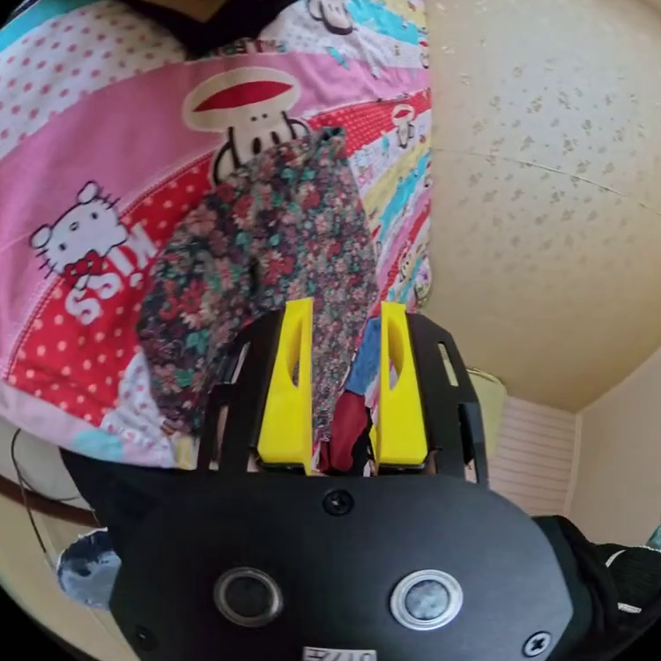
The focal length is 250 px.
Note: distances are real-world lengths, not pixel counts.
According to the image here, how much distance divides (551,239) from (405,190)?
899 mm

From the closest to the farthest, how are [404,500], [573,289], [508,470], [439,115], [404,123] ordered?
[404,500] → [404,123] → [439,115] → [573,289] → [508,470]

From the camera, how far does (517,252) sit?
1094 millimetres

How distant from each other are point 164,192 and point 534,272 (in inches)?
64.84

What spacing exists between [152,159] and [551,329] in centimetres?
208.1

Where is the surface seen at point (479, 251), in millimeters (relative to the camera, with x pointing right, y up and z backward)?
(851, 443, -1226)

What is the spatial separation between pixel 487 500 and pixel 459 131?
1.285m

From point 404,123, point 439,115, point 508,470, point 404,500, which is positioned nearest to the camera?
point 404,500

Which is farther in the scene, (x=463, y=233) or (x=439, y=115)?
(x=463, y=233)

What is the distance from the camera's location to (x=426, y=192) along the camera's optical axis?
101.8 cm

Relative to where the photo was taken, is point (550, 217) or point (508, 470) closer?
point (550, 217)

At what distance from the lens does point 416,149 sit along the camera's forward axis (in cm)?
73.5

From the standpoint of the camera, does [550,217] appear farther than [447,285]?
No

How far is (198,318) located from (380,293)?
66.7 centimetres

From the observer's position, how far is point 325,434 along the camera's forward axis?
606 millimetres

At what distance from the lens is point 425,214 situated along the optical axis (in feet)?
3.622

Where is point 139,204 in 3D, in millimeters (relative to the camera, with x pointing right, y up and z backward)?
(-163, 101, -157)

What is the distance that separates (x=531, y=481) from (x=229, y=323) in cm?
287.4

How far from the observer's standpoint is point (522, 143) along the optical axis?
26.49 inches

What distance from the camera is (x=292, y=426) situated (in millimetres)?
72

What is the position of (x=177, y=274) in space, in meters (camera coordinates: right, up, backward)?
(-0.143, 0.049, -0.205)

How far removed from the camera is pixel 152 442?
202 millimetres

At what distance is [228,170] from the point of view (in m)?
0.219
